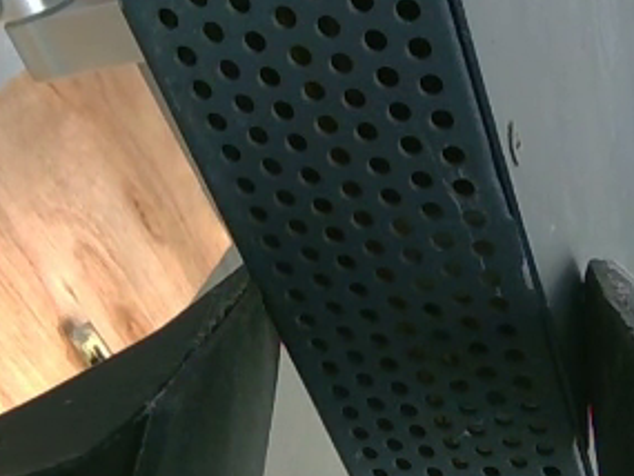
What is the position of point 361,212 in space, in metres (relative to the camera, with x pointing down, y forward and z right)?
(-0.004, 0.121, 0.006)

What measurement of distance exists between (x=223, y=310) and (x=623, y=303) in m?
0.055

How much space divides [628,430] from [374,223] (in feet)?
0.140

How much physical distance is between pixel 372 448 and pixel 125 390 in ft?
0.213

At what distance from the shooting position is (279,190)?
0.402ft

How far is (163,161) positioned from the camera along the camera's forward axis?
53.9 cm

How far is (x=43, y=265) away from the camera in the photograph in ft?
1.479

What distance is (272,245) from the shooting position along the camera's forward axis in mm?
129

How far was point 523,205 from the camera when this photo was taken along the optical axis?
0.115m

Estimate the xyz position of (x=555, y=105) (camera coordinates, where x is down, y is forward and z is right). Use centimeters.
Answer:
(-2.3, 14.6, 4.1)

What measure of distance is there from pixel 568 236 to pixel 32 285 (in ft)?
1.155

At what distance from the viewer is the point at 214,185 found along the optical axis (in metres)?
0.125

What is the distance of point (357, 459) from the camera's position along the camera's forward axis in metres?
0.153

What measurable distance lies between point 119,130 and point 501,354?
414 mm

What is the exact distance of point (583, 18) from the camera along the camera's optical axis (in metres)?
0.194

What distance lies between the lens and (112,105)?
0.506 meters

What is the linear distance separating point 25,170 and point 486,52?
380mm

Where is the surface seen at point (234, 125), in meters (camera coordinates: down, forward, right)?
(-0.015, 0.117, -0.011)
